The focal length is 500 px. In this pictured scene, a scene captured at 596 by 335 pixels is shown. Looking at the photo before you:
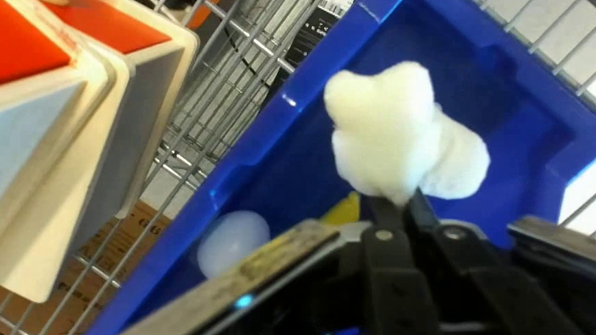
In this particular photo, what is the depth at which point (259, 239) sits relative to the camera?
13.24 inches

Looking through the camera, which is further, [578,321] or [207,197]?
[207,197]

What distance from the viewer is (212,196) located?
0.736ft

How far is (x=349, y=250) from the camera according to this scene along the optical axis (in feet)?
0.425

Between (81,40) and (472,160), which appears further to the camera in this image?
(81,40)

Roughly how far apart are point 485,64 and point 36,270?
260 millimetres

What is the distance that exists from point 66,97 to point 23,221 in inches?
3.52

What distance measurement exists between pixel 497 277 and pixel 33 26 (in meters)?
0.209

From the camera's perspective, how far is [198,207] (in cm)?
22.7

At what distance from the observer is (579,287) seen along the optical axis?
109 millimetres

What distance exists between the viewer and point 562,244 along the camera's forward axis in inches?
4.67

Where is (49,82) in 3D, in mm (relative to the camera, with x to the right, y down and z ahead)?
(-98, -34, 200)

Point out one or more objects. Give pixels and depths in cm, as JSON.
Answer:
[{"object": "tray", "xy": [526, 141], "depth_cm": 26.1}]

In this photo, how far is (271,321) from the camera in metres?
0.104

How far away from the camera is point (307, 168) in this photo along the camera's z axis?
34.3cm

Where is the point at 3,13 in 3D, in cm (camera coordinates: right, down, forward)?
(-12.1, -6.4, 20.9)

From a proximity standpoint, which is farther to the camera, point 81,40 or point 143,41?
point 143,41

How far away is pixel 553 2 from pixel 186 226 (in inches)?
37.30
